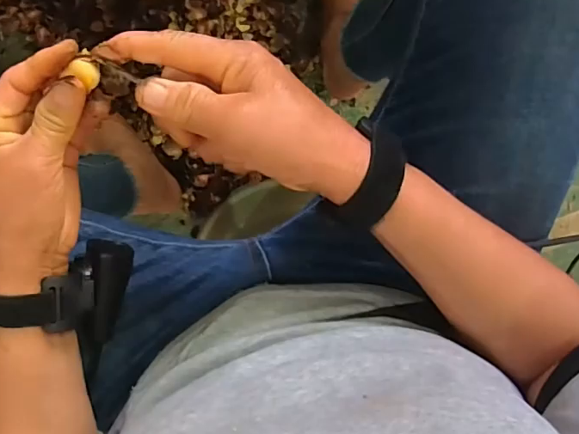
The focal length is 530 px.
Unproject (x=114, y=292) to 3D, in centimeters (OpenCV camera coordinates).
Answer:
(-12.0, 5.2, 34.7)

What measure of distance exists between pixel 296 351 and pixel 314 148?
0.383ft

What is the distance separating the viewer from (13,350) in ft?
0.941

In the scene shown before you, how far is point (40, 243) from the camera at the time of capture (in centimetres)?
27.6

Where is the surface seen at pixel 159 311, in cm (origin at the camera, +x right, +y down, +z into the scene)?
(-10.0, 7.2, 39.5)

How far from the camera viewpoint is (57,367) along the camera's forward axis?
30.4 centimetres

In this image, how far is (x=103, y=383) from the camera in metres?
0.389

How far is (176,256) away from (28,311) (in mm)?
146

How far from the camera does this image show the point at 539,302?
0.962 ft

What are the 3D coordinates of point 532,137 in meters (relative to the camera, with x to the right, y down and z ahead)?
(0.156, -0.053, 0.309)

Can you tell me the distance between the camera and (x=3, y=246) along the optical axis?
0.269m

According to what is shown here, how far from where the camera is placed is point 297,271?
396mm

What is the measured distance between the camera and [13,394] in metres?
0.288

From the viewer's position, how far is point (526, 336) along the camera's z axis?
0.299 meters
